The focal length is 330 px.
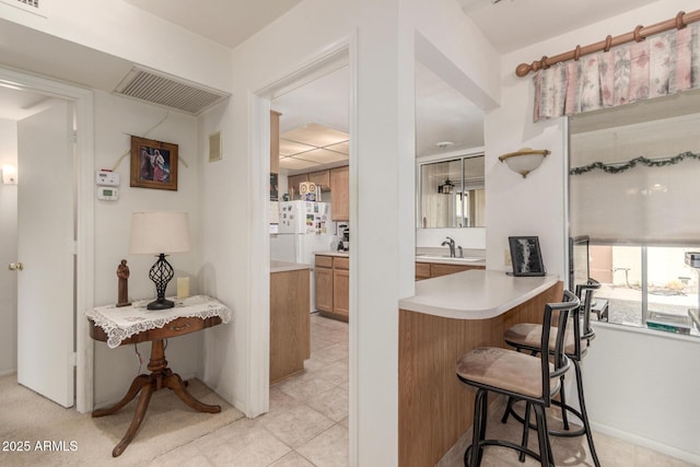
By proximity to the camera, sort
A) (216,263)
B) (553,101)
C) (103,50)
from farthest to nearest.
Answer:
(216,263), (553,101), (103,50)

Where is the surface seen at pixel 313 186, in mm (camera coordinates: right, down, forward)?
(-559, -718, 5078)

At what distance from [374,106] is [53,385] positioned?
112 inches

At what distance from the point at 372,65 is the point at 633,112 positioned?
5.53ft

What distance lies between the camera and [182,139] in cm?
267

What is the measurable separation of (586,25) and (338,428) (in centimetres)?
293

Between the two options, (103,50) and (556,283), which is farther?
(556,283)

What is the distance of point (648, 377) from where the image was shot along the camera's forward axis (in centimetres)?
191

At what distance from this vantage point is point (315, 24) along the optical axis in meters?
1.77

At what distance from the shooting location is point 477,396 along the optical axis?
1.46m

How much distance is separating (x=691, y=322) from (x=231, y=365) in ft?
9.20

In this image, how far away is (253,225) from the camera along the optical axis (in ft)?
7.10

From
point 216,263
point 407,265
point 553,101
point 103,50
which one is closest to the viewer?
point 407,265

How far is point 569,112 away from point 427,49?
3.42 feet

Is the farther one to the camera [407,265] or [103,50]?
[103,50]

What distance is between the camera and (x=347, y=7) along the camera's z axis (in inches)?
63.7

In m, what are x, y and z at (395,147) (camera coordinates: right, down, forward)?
(0.19, -0.37, 1.42)

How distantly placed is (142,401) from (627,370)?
2.90m

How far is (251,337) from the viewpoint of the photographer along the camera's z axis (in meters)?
2.19

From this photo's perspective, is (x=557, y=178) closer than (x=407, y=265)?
No

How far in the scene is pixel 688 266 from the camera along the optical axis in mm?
1841

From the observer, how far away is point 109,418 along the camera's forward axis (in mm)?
2139

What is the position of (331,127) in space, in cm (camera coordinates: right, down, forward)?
(-18, -108, 339)
